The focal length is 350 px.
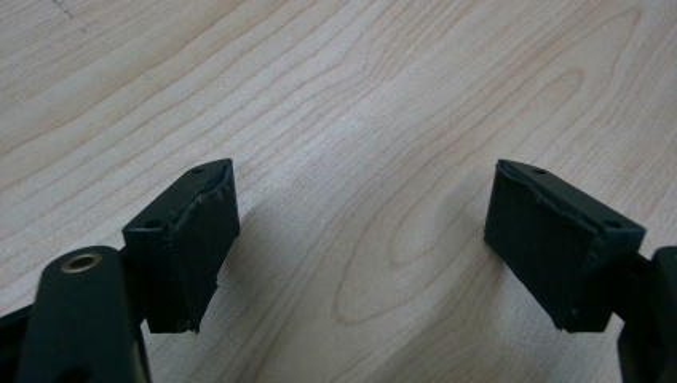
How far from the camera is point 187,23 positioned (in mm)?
139

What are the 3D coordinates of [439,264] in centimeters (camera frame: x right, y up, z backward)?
(2.9, -2.1, -9.9)

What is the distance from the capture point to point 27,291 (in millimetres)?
95

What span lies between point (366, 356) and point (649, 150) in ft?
0.38

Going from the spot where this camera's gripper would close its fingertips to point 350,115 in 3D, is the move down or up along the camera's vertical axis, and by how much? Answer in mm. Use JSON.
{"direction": "up", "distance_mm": 28}

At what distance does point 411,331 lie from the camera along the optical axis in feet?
0.30

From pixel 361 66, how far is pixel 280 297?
8.7 cm

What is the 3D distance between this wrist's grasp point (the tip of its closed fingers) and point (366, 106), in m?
0.03

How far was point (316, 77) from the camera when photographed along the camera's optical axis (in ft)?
0.42

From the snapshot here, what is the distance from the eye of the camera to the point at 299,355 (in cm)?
8.9

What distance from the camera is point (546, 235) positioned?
0.07 m

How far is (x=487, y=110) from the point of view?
122 mm

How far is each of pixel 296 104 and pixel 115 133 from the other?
2.44 inches

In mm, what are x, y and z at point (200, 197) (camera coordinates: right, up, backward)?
(-28, -1, -71)

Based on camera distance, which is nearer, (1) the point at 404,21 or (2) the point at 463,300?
(2) the point at 463,300

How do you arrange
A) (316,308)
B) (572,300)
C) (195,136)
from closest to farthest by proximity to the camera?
(572,300) → (316,308) → (195,136)

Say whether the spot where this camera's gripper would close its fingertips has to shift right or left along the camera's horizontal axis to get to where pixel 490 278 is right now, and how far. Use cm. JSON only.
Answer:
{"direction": "right", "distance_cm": 3.3}

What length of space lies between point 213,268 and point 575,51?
15.1 cm

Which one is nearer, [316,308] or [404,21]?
[316,308]

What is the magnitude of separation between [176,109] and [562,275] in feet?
0.41

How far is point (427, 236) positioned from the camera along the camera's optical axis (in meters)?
0.10

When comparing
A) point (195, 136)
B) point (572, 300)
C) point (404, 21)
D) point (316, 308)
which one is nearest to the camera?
point (572, 300)

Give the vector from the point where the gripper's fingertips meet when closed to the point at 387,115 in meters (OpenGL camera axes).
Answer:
(0.007, 0.028, -0.009)

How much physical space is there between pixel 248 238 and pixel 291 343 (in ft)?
0.10

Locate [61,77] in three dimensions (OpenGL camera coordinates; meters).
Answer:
(-0.103, 0.042, -0.127)

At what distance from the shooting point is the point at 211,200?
0.246 ft

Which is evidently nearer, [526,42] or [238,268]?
[238,268]
